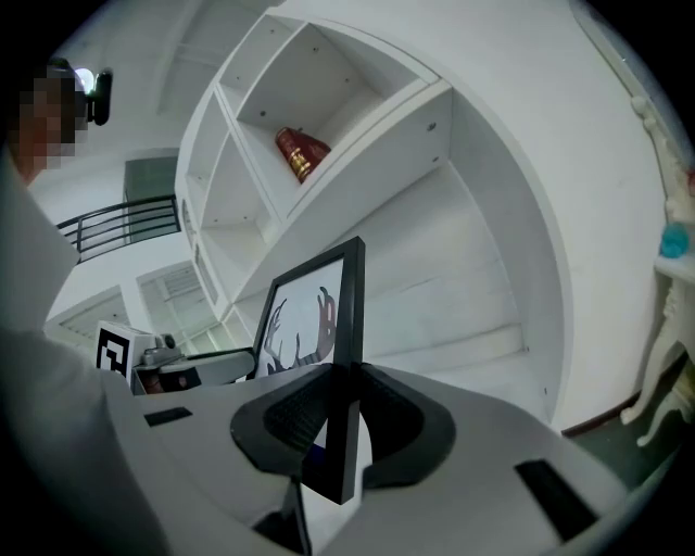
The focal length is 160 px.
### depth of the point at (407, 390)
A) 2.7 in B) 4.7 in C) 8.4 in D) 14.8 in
A

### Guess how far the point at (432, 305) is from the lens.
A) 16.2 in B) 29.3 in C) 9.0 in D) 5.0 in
A

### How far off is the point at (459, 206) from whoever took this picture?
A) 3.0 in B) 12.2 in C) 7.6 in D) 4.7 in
B

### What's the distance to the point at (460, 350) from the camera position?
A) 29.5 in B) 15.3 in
B

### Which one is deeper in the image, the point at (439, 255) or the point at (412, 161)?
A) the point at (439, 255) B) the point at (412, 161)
A

